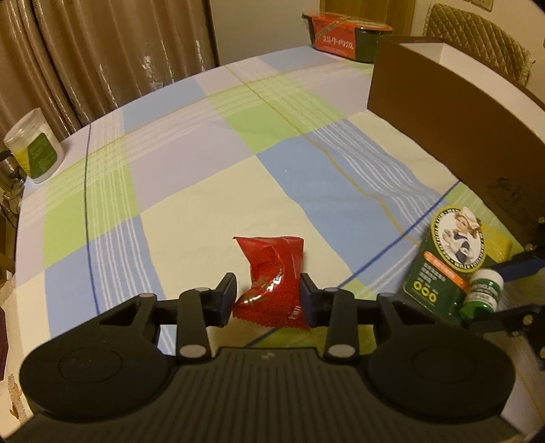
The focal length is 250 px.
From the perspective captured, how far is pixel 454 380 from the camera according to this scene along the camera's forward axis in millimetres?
39

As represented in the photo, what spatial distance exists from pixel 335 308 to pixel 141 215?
224 millimetres

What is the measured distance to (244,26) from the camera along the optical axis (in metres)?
0.808

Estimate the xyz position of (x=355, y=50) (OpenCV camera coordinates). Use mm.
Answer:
(180, -340, 417)

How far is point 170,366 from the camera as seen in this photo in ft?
0.177

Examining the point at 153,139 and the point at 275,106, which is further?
the point at 275,106

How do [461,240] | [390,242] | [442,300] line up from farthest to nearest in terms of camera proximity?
[390,242]
[461,240]
[442,300]

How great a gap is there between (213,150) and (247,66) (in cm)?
25.9

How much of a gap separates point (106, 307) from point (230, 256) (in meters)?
0.126

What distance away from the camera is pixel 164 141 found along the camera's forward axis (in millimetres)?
308

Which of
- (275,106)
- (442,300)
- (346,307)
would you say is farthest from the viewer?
(275,106)

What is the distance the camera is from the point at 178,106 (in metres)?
0.360

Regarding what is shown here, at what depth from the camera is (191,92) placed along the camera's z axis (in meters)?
0.384

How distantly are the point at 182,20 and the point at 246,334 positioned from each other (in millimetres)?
1349

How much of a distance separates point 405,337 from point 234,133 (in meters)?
0.296

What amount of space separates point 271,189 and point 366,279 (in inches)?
4.95

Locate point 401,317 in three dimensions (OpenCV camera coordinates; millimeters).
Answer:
(50, 37, 80)

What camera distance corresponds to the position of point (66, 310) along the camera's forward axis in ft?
0.589

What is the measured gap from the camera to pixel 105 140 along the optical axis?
0.328 meters

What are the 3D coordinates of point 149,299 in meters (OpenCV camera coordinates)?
(-0.046, 0.032, 0.088)

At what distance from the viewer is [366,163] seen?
0.267 metres

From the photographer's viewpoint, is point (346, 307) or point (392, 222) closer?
point (346, 307)
